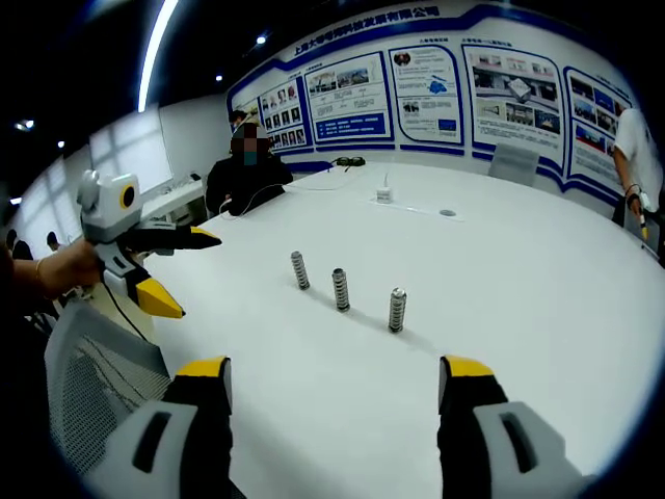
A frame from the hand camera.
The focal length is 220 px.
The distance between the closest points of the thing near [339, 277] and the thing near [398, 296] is 2.3 inches.
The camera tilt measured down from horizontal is 31 deg.
